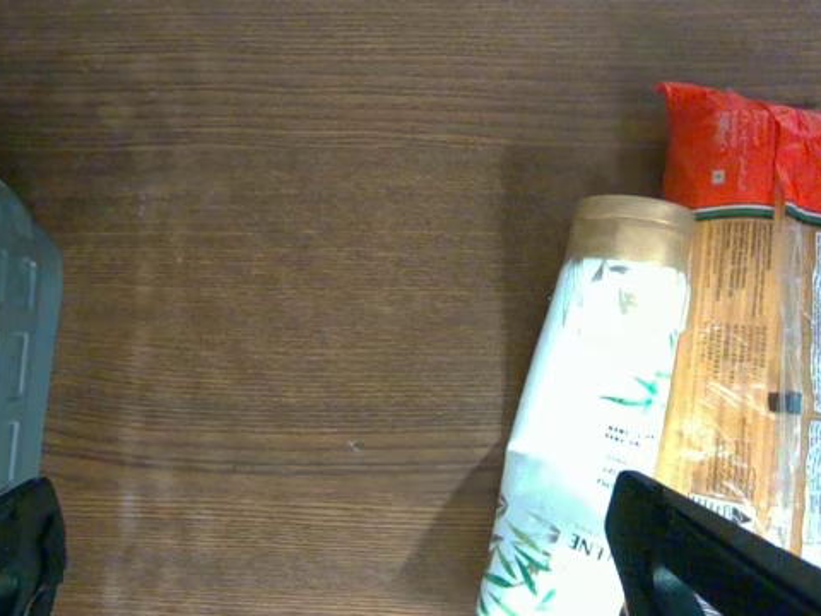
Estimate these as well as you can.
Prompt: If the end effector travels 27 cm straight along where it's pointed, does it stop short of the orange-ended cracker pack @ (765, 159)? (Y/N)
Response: N.

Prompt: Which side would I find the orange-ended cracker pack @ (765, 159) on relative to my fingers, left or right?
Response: Right.

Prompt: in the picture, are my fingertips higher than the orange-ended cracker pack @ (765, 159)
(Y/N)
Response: N.

